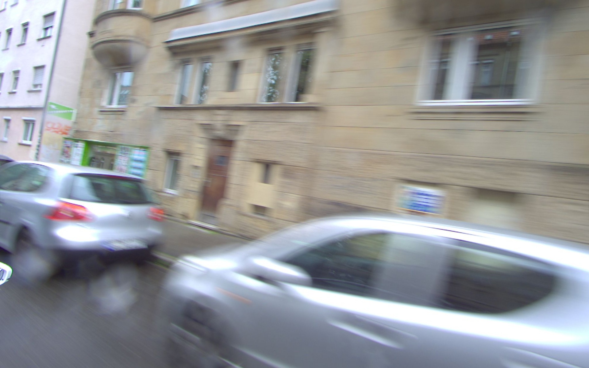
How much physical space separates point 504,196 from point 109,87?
1392 centimetres

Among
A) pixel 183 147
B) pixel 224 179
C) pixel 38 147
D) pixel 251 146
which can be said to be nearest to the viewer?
pixel 251 146

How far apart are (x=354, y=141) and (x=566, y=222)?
3789mm

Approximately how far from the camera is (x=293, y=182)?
7044 mm

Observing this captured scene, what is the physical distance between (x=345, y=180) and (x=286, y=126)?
1980 millimetres

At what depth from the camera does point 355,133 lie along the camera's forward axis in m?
6.61

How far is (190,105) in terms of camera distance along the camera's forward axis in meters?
9.03

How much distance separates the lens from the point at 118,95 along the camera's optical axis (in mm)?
11974

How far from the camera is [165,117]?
9.72m

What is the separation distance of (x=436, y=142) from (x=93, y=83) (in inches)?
535

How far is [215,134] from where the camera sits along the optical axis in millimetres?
8531

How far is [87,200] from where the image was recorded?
3.82 m

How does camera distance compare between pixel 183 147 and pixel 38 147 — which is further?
pixel 38 147

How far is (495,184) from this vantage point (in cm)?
514

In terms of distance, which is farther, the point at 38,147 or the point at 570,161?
the point at 38,147

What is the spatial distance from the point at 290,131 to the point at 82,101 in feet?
35.8

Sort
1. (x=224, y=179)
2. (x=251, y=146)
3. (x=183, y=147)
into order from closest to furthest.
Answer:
(x=251, y=146), (x=224, y=179), (x=183, y=147)

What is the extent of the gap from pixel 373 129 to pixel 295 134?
1.84 m

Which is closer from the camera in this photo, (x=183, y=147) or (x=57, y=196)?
(x=57, y=196)

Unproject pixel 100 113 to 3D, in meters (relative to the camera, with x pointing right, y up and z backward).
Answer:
(-7.82, 3.04, -12.12)

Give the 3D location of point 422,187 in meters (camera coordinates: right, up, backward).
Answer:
(2.44, 0.08, -5.85)

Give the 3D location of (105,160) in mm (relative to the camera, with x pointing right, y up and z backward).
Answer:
(-8145, 1326, -12993)

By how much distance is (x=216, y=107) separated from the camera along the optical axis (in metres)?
8.55
